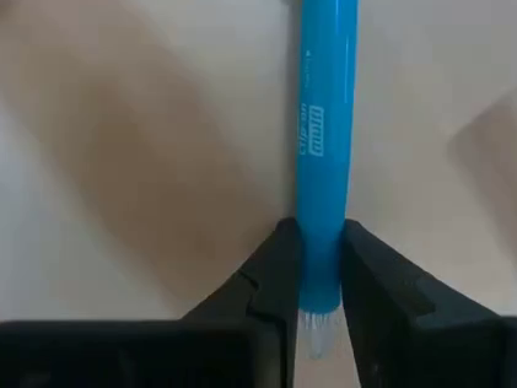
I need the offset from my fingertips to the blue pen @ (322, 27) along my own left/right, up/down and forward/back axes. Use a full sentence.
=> The displacement from the fingertips to the blue pen in the end-effector frame is 0.0cm to the right, 5.4cm up and 0.1cm forward.
